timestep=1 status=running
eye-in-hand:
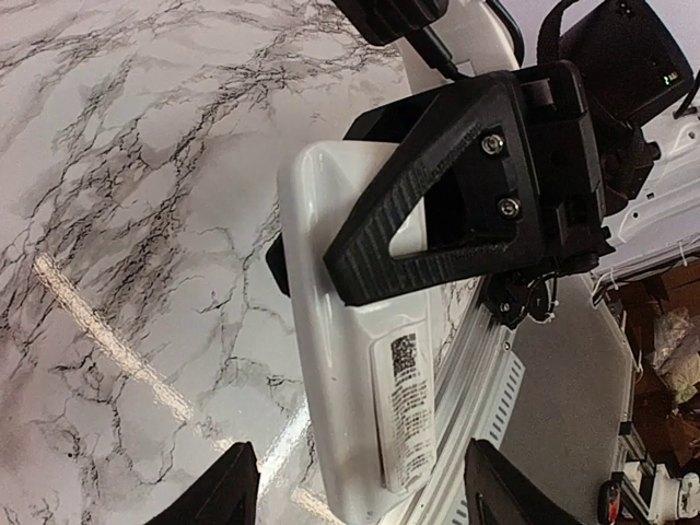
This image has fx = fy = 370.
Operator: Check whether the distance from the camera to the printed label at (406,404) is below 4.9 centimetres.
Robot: no
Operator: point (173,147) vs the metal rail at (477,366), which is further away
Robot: the metal rail at (477,366)
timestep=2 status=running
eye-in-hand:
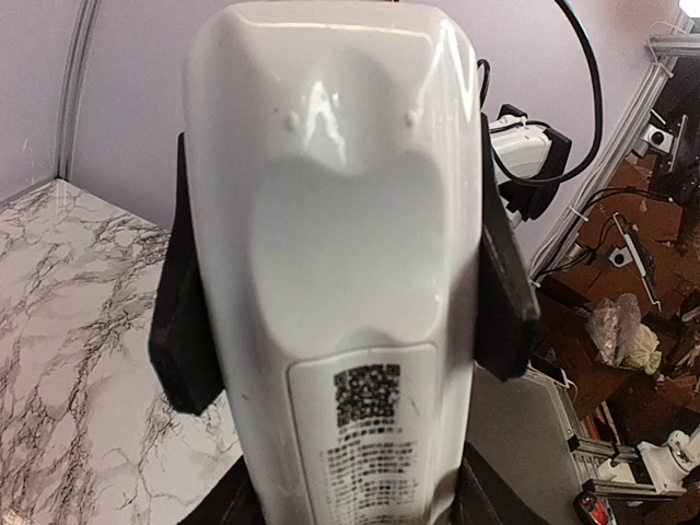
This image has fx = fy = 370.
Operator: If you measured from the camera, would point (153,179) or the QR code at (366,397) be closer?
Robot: the QR code at (366,397)
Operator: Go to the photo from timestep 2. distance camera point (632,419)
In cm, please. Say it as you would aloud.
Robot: two hundred fourteen centimetres
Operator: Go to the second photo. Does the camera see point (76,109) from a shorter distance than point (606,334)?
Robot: yes
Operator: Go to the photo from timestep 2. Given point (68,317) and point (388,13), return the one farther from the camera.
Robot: point (68,317)
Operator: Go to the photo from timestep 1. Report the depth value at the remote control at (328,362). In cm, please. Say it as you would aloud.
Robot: ten centimetres
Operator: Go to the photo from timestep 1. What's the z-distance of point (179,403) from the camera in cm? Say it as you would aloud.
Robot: twenty-two centimetres
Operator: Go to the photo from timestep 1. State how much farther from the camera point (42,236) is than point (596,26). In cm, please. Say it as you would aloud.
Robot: seven centimetres
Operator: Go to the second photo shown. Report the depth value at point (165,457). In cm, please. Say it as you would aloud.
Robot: thirty-three centimetres
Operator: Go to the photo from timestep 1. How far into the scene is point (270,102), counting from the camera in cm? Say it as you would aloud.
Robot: thirty-four centimetres
